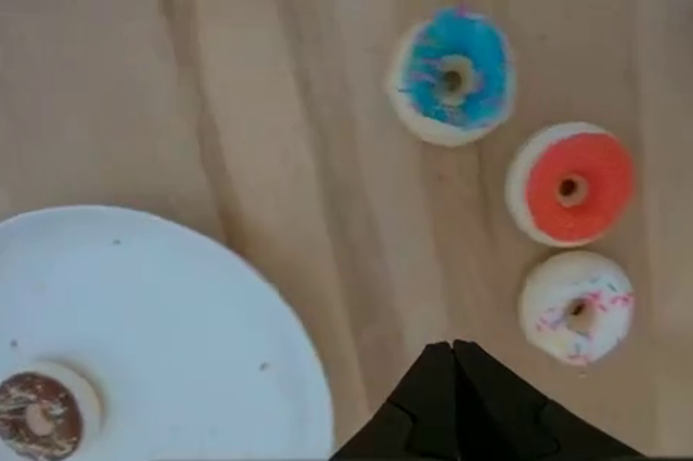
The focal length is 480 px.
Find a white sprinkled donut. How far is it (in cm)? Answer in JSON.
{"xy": [577, 300], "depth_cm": 20.8}
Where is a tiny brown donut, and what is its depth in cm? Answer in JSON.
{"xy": [46, 406], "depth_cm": 22.0}
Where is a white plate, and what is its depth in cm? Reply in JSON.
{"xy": [92, 286], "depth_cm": 22.3}
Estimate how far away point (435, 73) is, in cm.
18.2
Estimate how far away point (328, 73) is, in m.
0.198
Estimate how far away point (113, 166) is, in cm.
21.1
